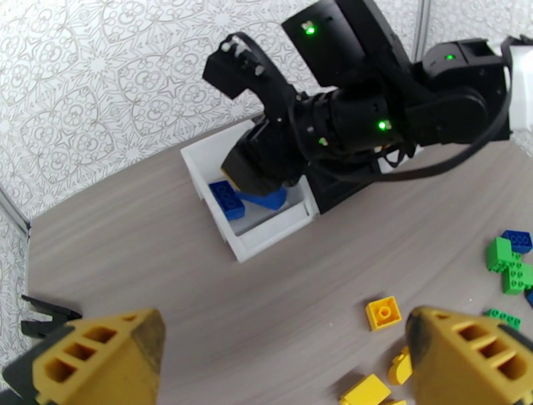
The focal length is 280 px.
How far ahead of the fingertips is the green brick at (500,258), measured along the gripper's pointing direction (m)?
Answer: 0.149 metres along the approach axis.
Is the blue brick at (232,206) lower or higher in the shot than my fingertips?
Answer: The blue brick at (232,206) is higher in the shot.
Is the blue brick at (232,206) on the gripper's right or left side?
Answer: I'd say left.
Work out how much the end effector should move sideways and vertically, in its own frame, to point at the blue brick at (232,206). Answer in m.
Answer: Aligning the claw with the blue brick at (232,206) in the gripper frame takes 0.068 metres left and 0.110 metres down.
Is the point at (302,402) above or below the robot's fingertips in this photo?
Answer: In the photo, the point at (302,402) is below the robot's fingertips.
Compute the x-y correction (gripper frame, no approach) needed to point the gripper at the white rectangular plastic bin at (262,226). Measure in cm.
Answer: Move the gripper 2.2 centimetres left and 10.5 centimetres down.
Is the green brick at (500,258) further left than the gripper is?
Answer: no
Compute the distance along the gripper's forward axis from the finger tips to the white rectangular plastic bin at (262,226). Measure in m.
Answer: About 0.221 metres, forward only.
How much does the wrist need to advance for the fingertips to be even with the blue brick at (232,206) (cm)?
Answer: That'd be 27.8 centimetres.
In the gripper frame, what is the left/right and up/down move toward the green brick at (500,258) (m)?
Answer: To line the gripper up with the green brick at (500,258) in its own frame, it should move 0.308 metres right and 0.126 metres down.
